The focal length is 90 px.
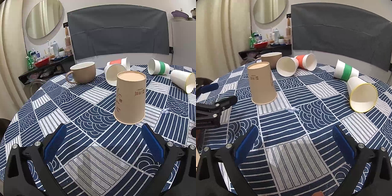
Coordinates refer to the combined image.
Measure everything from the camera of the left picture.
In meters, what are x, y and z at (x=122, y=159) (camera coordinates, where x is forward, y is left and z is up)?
(0.114, -0.035, -0.093)

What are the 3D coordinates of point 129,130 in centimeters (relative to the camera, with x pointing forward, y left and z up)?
(15.7, -5.7, -6.0)

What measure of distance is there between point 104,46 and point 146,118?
0.922 metres

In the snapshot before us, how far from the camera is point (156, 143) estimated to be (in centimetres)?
6.7

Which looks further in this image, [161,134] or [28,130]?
[28,130]

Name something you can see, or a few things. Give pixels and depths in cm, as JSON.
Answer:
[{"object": "tan mug", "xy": [83, 72], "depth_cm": 31.7}, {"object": "cluttered shelf", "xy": [47, 66], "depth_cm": 74.9}, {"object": "round table", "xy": [32, 105], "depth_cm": 28.5}, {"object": "brown paper cup", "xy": [130, 98], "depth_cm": 14.4}]

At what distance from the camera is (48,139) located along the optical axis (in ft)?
0.242

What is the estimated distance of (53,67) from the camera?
2.711 ft

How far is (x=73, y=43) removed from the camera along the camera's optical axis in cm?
87.7

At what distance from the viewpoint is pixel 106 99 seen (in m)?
0.252

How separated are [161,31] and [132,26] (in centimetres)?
37.3

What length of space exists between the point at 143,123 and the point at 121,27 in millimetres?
982

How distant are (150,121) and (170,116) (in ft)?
0.185

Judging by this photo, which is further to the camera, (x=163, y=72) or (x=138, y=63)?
(x=138, y=63)

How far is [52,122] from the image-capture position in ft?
0.665

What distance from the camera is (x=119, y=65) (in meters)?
0.277

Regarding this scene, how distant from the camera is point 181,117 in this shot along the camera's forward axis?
145 millimetres

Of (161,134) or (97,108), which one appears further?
(97,108)
